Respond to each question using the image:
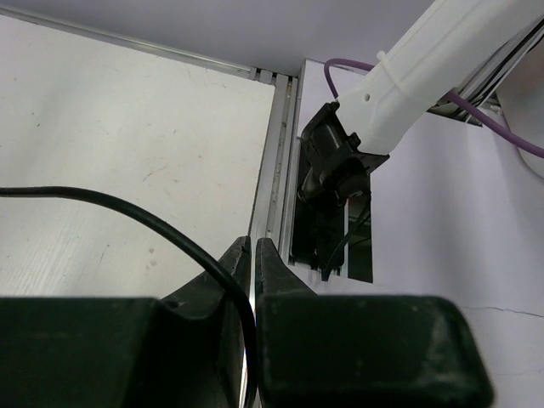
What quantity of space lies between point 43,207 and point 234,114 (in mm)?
286

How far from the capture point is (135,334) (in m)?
0.03

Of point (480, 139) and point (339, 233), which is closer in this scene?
point (339, 233)

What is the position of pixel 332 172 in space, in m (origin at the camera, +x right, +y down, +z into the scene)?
(0.070, -0.037, 0.347)

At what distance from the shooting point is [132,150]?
447mm

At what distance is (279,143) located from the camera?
1.689ft

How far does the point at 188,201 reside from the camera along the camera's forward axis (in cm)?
42.7

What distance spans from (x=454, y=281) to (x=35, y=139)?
58.9 centimetres

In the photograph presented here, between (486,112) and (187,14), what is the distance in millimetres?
593

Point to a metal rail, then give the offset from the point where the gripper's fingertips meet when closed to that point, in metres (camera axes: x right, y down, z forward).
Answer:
(274, 161), offset (0.018, -0.084, 0.344)

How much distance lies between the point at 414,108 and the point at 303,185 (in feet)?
0.61

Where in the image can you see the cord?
(144, 221)

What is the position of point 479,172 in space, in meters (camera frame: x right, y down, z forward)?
(0.368, -0.059, 0.568)

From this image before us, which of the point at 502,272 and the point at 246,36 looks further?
the point at 246,36

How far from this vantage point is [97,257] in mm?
370

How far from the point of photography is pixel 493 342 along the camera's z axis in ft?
1.40

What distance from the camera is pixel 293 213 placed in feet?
1.47

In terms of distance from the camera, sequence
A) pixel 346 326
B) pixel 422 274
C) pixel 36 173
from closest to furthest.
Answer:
pixel 346 326
pixel 36 173
pixel 422 274

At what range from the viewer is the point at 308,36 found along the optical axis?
1.850 feet
